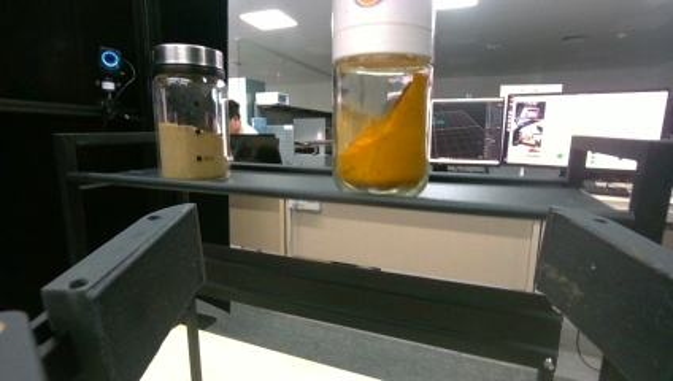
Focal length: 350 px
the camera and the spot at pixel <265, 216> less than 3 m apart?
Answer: yes
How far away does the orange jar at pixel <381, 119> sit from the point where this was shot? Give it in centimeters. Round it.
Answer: 18 cm
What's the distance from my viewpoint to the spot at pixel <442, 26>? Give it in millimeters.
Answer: 3826 mm
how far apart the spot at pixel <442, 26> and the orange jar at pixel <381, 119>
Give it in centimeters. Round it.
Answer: 423 cm
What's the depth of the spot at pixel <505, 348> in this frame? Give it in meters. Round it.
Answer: 0.24 m
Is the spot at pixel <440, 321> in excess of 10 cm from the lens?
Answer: yes
